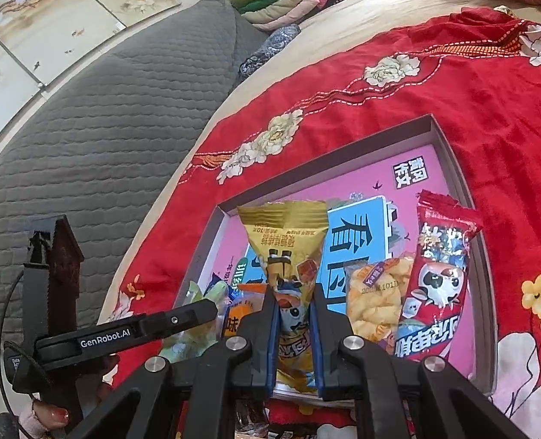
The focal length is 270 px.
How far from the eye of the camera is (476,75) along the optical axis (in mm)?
197

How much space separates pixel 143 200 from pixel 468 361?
0.851 m

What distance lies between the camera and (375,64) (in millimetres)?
360

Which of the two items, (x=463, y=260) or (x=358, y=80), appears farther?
(x=358, y=80)

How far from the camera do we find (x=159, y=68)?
91.0 cm

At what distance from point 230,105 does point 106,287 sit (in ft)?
2.298

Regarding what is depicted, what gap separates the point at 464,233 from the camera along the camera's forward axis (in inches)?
3.89

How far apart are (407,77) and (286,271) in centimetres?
33.7

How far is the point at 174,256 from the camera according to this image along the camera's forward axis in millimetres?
403

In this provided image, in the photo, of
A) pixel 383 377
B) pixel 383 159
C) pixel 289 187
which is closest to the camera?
pixel 383 377

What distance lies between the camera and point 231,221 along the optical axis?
37.2 cm

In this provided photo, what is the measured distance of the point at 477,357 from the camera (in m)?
0.093

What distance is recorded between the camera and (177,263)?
0.380m

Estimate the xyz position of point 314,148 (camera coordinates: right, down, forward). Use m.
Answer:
(0.057, -0.094, 0.336)

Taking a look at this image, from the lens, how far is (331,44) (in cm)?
62.2

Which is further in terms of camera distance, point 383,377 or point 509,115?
point 509,115

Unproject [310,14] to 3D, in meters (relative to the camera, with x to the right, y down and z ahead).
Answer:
(0.223, -1.327, 1.317)

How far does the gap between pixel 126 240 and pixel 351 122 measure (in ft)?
2.237

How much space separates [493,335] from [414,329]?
44 mm

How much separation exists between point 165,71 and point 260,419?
1177 millimetres

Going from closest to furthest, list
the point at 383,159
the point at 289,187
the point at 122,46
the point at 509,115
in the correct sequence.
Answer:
the point at 509,115
the point at 383,159
the point at 289,187
the point at 122,46

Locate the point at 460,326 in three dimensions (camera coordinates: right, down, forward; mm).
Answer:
(106, 61, 112)

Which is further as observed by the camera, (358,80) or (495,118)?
(358,80)
